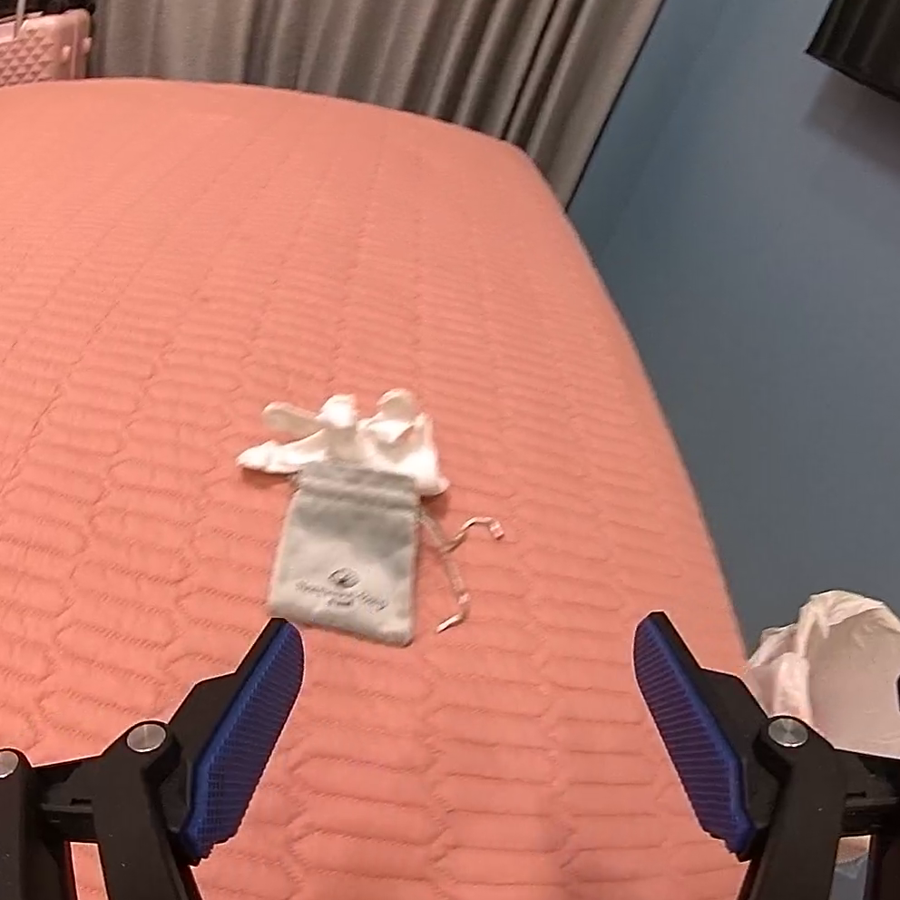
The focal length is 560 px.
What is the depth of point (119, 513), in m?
0.269
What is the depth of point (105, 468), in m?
0.282
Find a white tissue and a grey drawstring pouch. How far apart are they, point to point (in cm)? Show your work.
White tissue: at (394, 441), depth ≈ 32.0 cm
Grey drawstring pouch: at (344, 572), depth ≈ 28.9 cm
Offset across the image ≈ 7.5 cm
Depth offset = 32.0 - 28.9 = 3.1 cm
Straight-line distance = √(offset across the image² + depth offset²) = √(7.5² + 3.1²) = 8.1 cm
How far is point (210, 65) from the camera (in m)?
1.104
